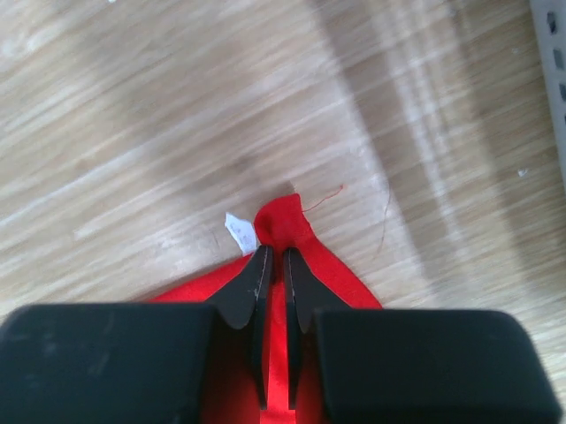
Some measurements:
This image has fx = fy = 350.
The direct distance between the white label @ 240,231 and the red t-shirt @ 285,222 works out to 21 mm.
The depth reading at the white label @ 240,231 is 149 mm.
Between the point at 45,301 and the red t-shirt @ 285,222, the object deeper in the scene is the point at 45,301.
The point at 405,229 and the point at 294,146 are 60 mm apart.
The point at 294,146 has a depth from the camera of 135 mm.
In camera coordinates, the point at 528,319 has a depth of 166 mm.
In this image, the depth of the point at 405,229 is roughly 148 mm.
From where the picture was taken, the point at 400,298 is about 162 mm away.
